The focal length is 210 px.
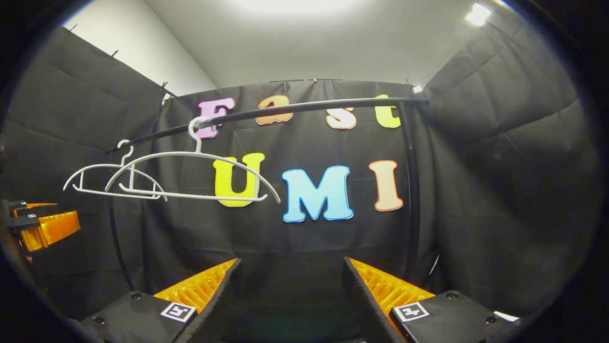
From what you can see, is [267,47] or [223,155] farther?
[267,47]

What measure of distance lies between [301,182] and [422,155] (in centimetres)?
71.8

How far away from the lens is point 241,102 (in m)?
1.206

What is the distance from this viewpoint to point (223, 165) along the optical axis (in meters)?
1.050

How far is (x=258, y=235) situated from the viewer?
35.54 inches

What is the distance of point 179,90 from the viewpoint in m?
1.949

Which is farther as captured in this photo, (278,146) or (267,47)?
(267,47)

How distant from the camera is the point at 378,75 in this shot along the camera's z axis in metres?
2.495

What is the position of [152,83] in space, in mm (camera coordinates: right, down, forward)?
(-1091, -747, 1002)

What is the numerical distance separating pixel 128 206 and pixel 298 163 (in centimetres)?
102.2

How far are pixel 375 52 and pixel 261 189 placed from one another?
8.050 ft

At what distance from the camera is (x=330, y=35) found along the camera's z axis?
6.185 feet

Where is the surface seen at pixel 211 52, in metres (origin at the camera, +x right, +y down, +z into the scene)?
(-1.226, -1.851, 2.027)

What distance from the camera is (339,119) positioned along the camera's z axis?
3.694 ft

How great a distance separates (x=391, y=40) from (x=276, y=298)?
3024mm

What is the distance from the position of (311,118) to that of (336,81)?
1.316ft

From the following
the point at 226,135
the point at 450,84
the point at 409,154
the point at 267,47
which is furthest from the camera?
the point at 267,47

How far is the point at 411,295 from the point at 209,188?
1.080m

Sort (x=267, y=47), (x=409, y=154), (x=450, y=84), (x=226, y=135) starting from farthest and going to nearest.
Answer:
(x=267, y=47) > (x=226, y=135) > (x=450, y=84) > (x=409, y=154)

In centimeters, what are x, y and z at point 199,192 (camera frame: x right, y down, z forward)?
(-56.8, 12.9, 97.6)

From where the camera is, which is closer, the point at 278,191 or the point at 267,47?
the point at 278,191

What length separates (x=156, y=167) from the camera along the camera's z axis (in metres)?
0.960

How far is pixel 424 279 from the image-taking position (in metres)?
0.749
